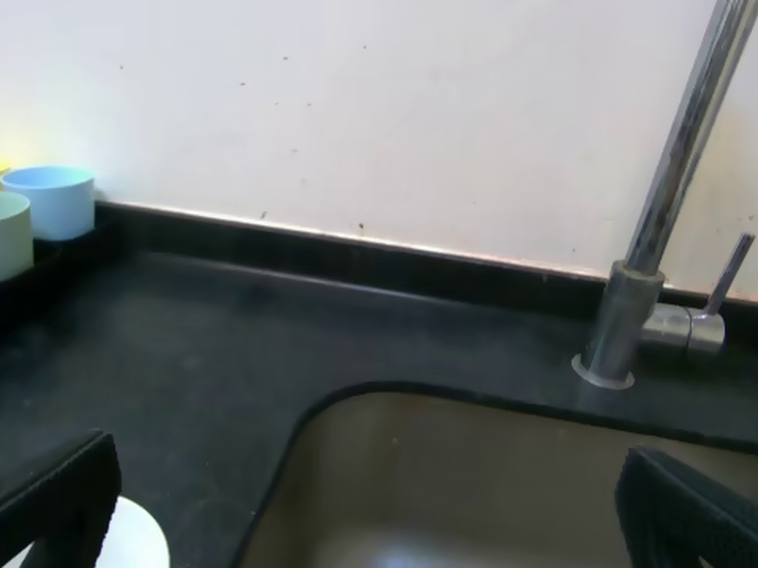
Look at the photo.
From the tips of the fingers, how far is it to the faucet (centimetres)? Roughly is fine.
34
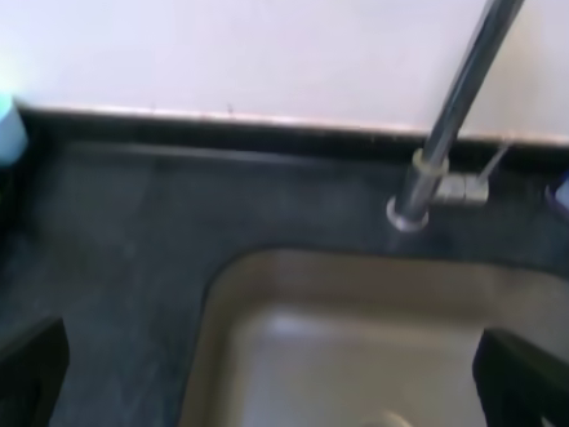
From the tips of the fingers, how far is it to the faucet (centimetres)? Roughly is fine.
40
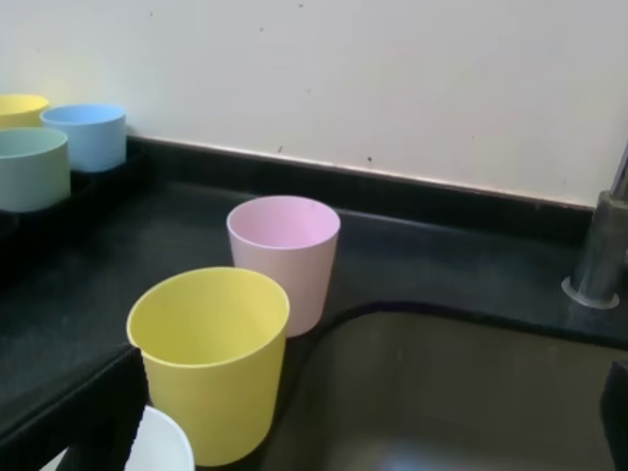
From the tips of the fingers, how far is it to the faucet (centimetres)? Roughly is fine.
34
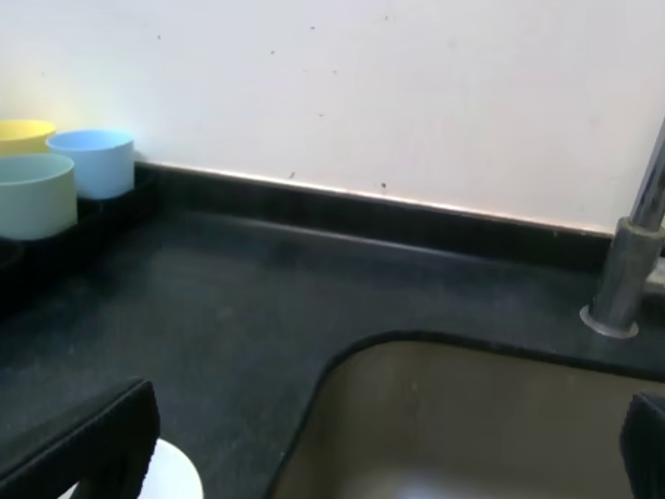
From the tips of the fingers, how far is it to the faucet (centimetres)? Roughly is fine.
34
